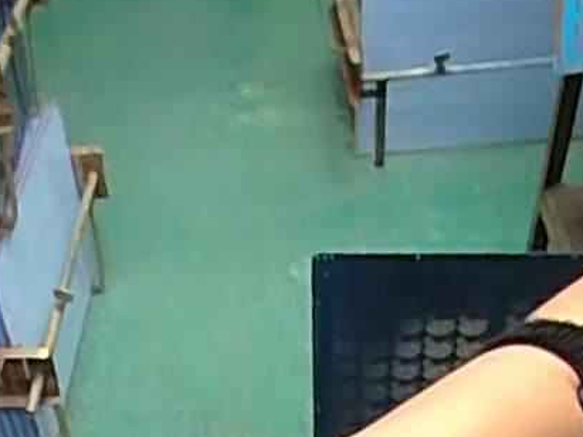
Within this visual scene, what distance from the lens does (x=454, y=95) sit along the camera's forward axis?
170.5cm

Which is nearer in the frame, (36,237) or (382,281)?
(382,281)

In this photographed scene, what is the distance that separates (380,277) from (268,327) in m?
0.687

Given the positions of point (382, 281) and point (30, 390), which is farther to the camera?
point (30, 390)

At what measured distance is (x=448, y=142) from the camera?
5.647ft

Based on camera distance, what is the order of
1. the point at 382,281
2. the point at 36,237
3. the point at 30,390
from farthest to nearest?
1. the point at 36,237
2. the point at 30,390
3. the point at 382,281

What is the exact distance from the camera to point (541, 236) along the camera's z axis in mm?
1466

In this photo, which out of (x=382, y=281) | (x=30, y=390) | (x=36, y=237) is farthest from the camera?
(x=36, y=237)

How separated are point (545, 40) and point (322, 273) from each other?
104.3 centimetres

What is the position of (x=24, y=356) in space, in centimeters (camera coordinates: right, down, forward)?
(-28.8, 14.9, 103.3)

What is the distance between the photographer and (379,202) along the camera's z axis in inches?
61.58

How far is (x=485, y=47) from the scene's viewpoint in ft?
5.410

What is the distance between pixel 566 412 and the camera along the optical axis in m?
0.313

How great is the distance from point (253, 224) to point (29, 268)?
1.106ft

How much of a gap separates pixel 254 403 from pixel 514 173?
63.0cm

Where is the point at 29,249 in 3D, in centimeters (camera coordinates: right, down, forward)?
(-36.5, 4.0, 134.3)

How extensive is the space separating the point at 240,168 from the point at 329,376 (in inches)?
43.72

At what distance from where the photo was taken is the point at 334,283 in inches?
27.82

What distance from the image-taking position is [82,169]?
1423 millimetres

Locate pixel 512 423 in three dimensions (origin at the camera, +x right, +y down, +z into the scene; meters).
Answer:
(0.064, 0.061, 0.299)

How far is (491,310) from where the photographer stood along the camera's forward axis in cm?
71.2

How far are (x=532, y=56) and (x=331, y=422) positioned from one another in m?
1.051

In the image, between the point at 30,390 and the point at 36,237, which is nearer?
the point at 30,390
